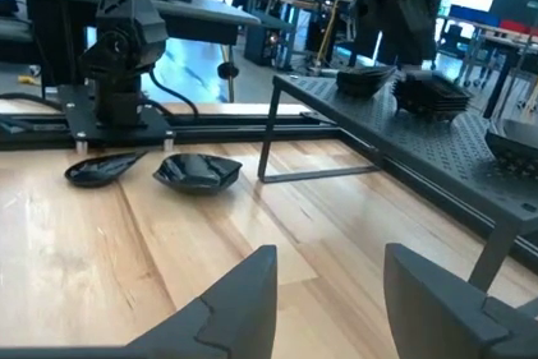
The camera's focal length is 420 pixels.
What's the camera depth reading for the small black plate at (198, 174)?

47.4 cm

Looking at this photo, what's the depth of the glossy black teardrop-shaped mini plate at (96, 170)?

46.0 cm

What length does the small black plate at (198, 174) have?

9.0 cm

